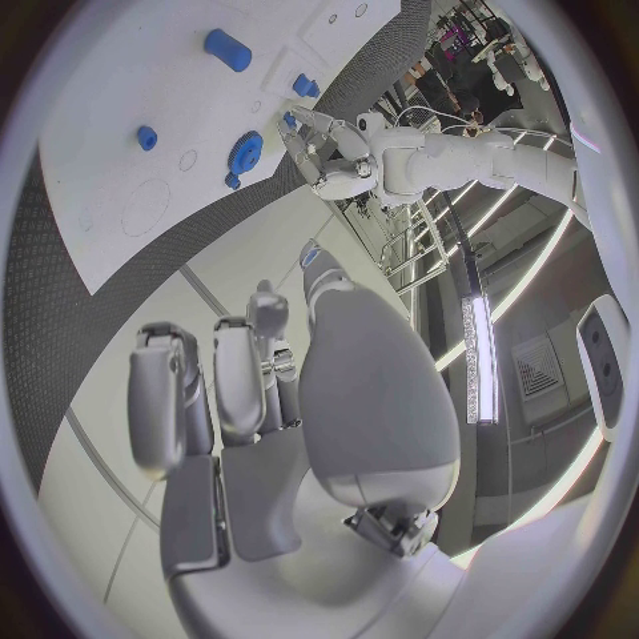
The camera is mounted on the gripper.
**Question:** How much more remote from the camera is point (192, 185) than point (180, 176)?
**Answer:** 3.0 centimeters

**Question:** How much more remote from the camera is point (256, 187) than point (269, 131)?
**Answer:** 13.0 centimeters

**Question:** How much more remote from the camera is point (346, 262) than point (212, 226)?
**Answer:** 91.5 centimeters

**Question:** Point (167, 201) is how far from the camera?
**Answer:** 15.5 centimeters

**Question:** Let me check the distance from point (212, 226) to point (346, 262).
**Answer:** 102.8 centimeters

